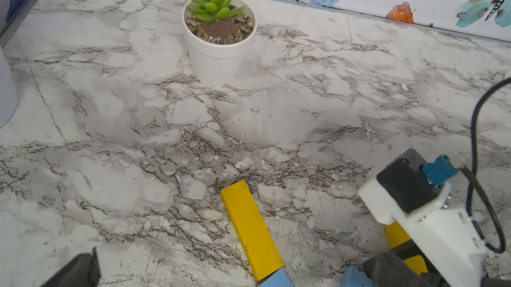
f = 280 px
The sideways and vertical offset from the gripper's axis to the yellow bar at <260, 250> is 1.2 inches right and 6.5 inches down.
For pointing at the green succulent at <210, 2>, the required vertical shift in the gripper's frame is up.
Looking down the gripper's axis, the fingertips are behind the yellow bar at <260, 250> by 5.1 inches.
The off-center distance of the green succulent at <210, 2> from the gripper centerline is 0.8 inches left.
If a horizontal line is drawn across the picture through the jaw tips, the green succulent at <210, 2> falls above it.
